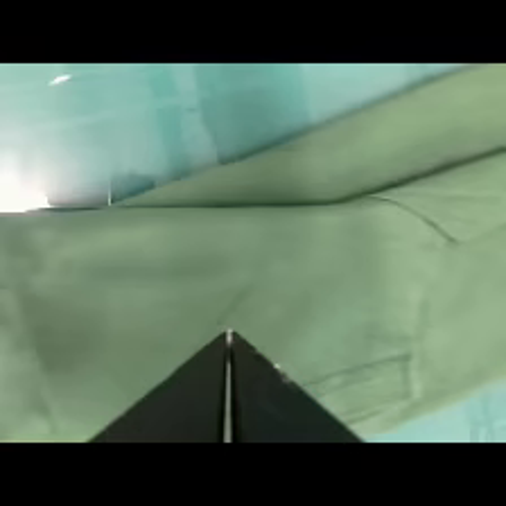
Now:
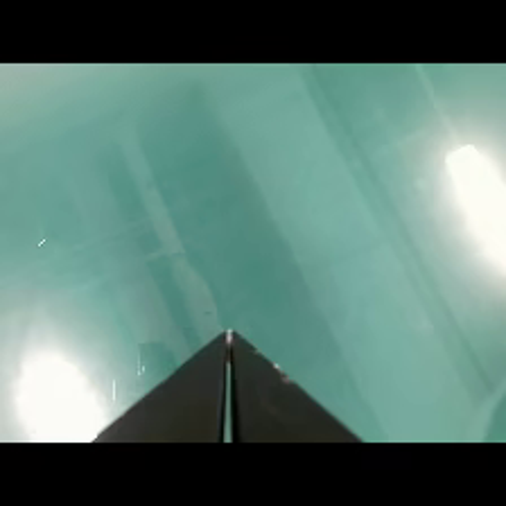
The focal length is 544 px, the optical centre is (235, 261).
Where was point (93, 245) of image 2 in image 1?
[156, 102]
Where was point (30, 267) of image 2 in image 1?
[40, 116]
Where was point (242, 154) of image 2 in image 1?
out of view
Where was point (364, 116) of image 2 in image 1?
out of view
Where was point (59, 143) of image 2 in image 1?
out of view
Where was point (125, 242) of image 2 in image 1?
[211, 112]
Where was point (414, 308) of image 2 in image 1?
out of view
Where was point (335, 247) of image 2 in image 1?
out of view
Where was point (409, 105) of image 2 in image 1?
out of view
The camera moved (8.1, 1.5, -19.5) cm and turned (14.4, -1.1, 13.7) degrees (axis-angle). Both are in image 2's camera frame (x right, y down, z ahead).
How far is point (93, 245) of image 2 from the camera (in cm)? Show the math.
In image 1: (156, 102)
Lens distortion: small
With the camera's turn undone = (156, 102) rotated by (-14.4, 1.1, -13.7) degrees = (151, 263)
Shift in x = 151 − 93 = 58 px
Pixels from centre = 151 − 235 = -84 px
Depth = (focal length × move right − pixels from centre × move ahead) / shift = (544 × 8.1 − (-84) × (-19.5)) / 58 = (4406.4 − 1638) / 58 = 2768.4 / 58 = 47.7 cm
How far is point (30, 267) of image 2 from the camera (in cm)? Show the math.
In image 1: (40, 116)
Lens distortion: small
With the camera's turn undone = (40, 116) rotated by (-14.4, 1.1, -13.7) degrees = (44, 302)
Shift in y = 302 − 267 = 35 px
Pixels from centre = 302 − 261 = 41 px
Depth = (focal length × move down − pixels from centre × move ahead) / shift = (544 × 1.5 − 41 × (-19.5)) / 35 = (816 − (-799.5)) / 35 = 1615.5 / 35 = 46.2 cm
